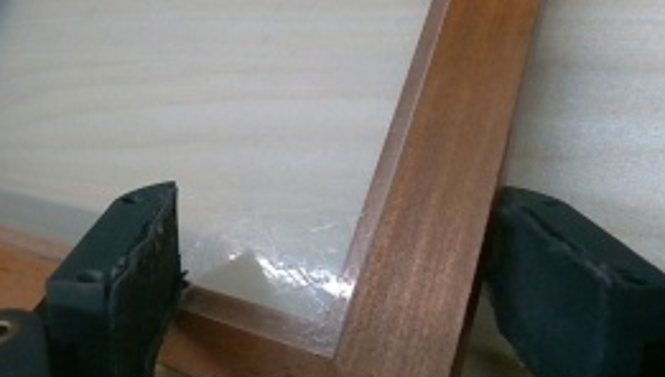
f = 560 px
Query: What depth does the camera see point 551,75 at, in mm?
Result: 139 mm
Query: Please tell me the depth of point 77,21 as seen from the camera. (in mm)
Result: 219 mm
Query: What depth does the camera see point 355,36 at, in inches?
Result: 6.5 in
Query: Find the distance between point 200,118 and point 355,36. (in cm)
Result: 5.6 cm
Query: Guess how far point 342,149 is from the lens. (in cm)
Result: 15.3 cm
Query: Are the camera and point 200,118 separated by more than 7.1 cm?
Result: yes
